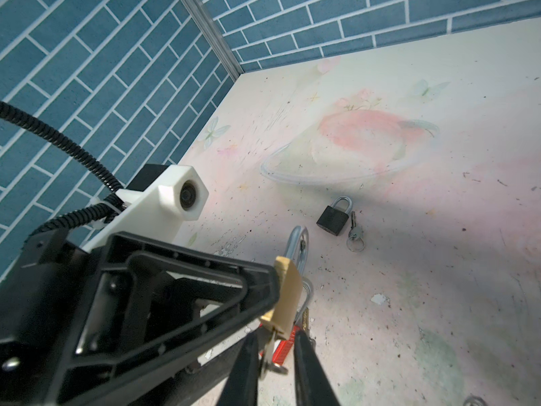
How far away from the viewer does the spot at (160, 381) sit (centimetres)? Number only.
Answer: 8.2
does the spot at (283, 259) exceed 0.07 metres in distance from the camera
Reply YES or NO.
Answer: YES
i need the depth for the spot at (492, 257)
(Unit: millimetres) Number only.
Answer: 202
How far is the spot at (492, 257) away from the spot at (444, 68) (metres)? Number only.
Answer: 0.272
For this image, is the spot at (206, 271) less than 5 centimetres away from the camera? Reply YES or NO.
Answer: NO
